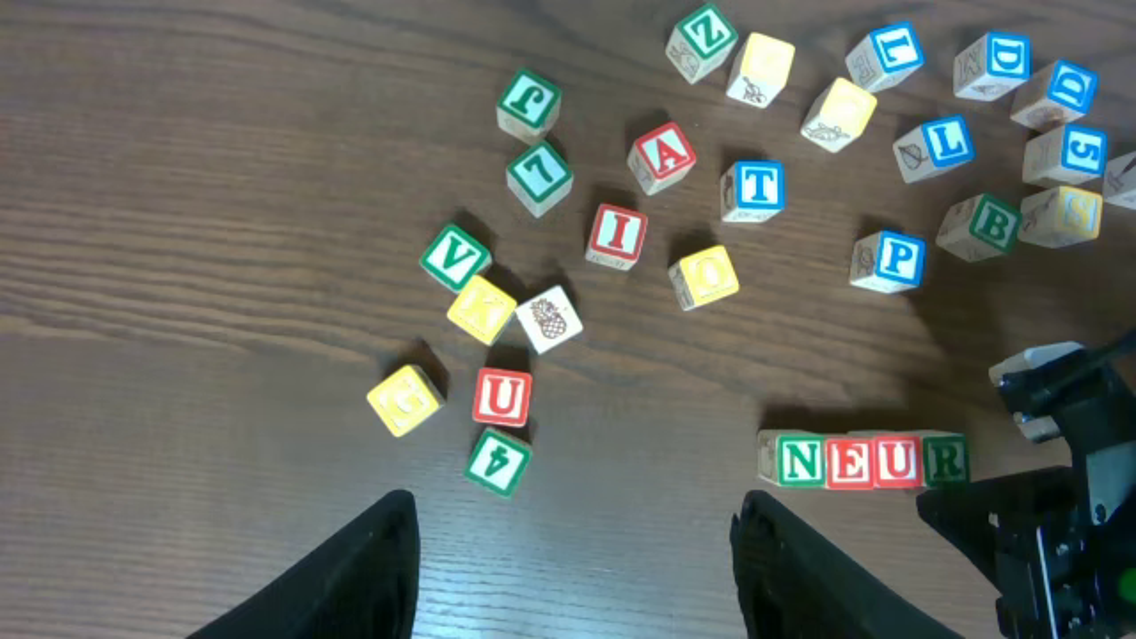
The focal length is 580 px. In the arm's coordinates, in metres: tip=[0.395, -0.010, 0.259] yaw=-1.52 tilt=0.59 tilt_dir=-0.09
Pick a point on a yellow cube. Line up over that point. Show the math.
Yellow cube: at (483, 307)
Going straight down, the gripper lands at: (529, 428)
Offset right in the picture ≈ -0.028 m
Offset up in the picture ≈ 0.069 m
Picture right, in the arm's axes = (cos(yaw), sin(yaw)) = (cos(-1.52), sin(-1.52)) = (0.051, -0.999)
Picture up, in the arm's axes = (-sin(yaw), cos(yaw)) = (0.999, 0.051)
Move = offset right × picture right + offset up × picture up = -0.028 × (0.051, -0.999) + 0.069 × (0.999, 0.051) = (0.068, 0.031) m
New position = tip + move = (0.395, -0.010) + (0.068, 0.031) = (0.463, 0.021) m
Length of the move = √(0.068² + 0.031²) = 0.075 m
Already lined up (within 0.02 m)? 0.075 ≥ 0.02, so no
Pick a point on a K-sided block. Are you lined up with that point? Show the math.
K-sided block: at (932, 149)
Going straight down, the gripper lands at: (529, 428)
Offset right in the picture ≈ 0.252 m
Offset up in the picture ≈ 0.177 m
Picture right, in the arm's axes = (cos(yaw), sin(yaw)) = (cos(-1.52), sin(-1.52)) = (0.051, -0.999)
Picture up, in the arm's axes = (-sin(yaw), cos(yaw)) = (0.999, 0.051)
Move = offset right × picture right + offset up × picture up = 0.252 × (0.051, -0.999) + 0.177 × (0.999, 0.051) = (0.190, -0.243) m
New position = tip + move = (0.395, -0.010) + (0.190, -0.243) = (0.585, -0.253) m
Length of the move = √(0.190² + (-0.243)²) = 0.308 m
Lined up (within 0.02 m)? 0.308 ≥ 0.02, so no
